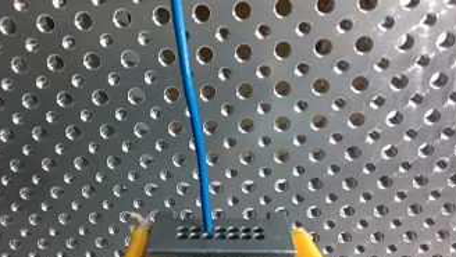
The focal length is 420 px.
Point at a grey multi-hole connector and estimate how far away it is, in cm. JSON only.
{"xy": [237, 254], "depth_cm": 12.3}
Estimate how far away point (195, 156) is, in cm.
24.7
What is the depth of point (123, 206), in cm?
26.7
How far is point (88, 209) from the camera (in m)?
0.27
